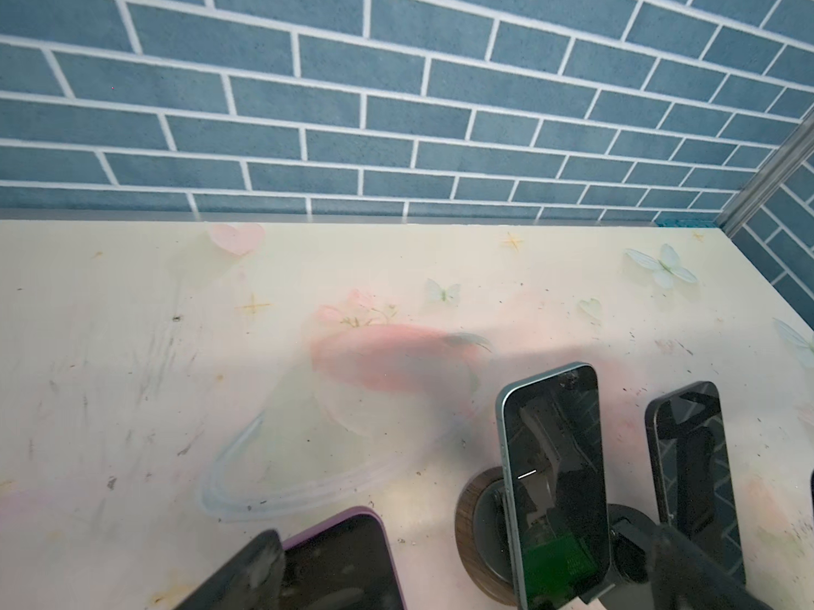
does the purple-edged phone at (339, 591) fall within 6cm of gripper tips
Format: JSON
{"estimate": false}
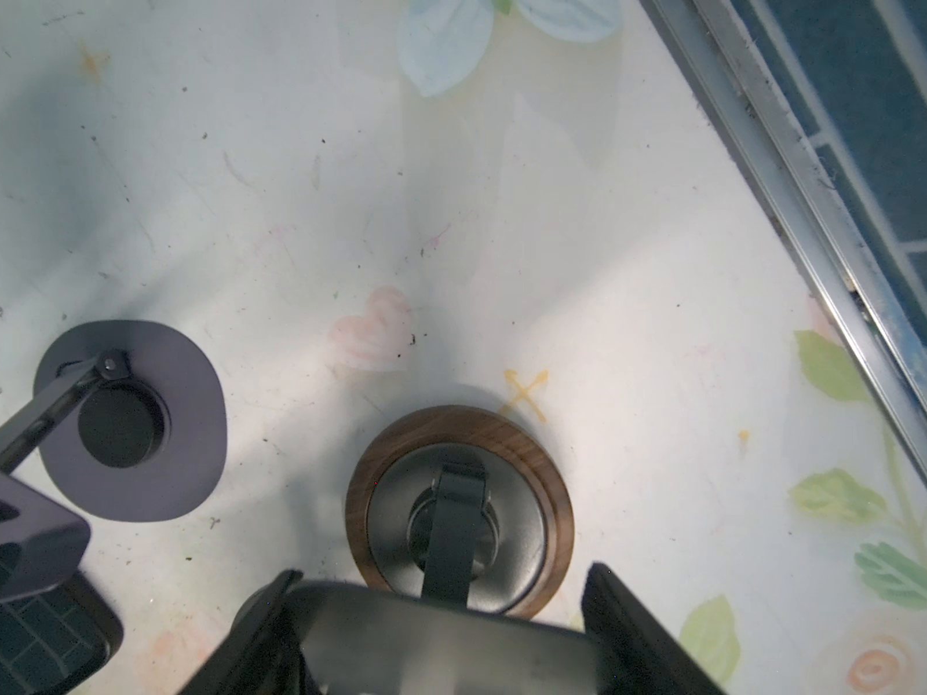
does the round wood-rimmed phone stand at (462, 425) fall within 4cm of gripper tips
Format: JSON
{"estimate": false}
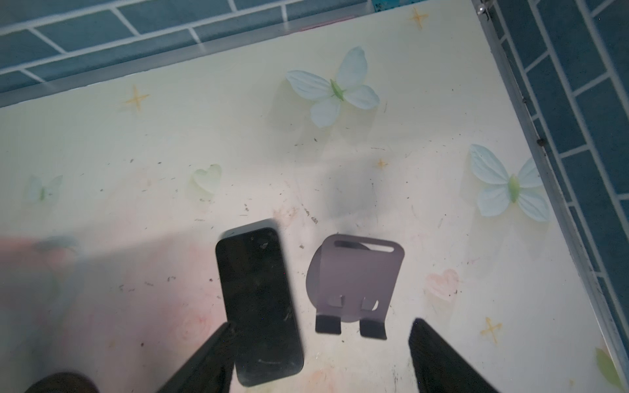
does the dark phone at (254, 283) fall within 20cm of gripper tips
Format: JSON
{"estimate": true}
